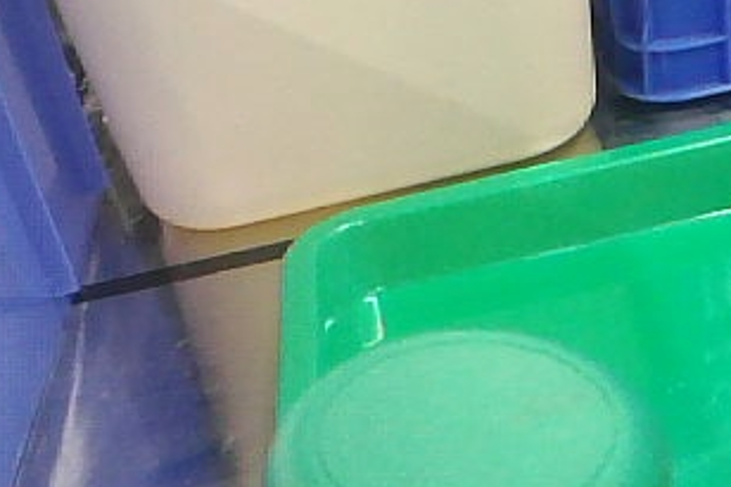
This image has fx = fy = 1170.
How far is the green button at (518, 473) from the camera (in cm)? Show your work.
Actual span ≈ 3.5 cm
Endpoints: (269, 473), (668, 473)
Apparent span = 668 − 269 = 399 px
Distance from the camera = focal length × actual span ÷ apparent span = 1170 × 3.5 ÷ 399 = 10.3 cm
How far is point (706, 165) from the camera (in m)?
0.470
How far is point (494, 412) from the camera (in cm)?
10.7
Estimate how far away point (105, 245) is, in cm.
55.2
